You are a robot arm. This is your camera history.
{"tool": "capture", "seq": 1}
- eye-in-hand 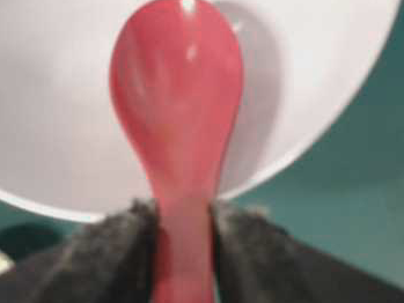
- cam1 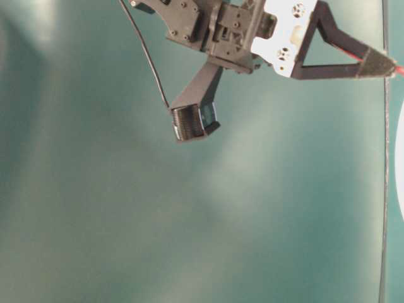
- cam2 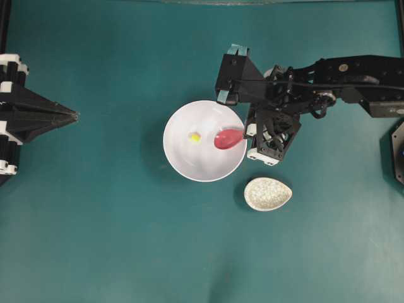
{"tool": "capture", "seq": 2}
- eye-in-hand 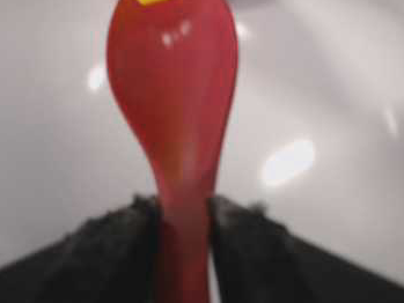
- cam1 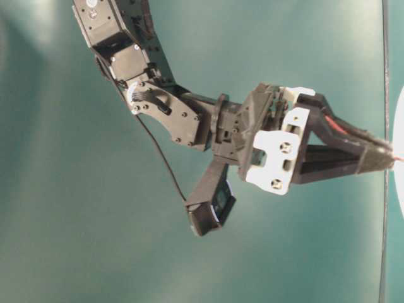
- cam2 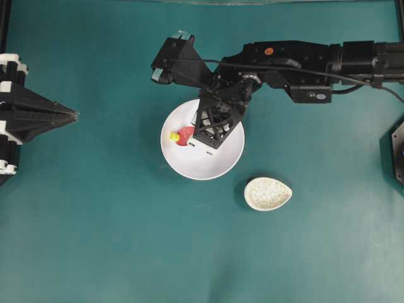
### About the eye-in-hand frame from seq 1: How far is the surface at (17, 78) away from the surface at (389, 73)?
Somewhere around 13.1 centimeters.

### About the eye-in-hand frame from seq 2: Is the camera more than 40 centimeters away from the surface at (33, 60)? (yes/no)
no

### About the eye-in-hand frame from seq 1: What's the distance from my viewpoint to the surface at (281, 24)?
Around 24.8 centimeters.

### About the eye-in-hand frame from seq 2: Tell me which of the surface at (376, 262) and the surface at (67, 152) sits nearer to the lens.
The nearer one is the surface at (376, 262).

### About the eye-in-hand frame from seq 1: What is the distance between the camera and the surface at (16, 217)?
Roughly 29.6 centimeters from the viewpoint.

